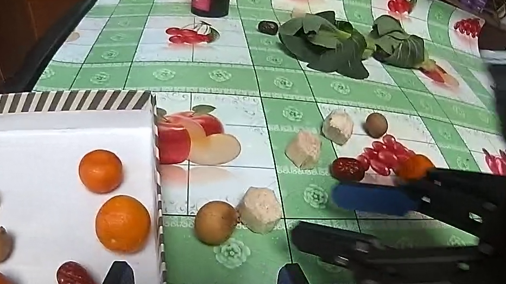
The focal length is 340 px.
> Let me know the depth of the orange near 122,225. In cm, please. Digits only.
18.6
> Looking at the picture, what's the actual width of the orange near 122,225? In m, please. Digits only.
0.032
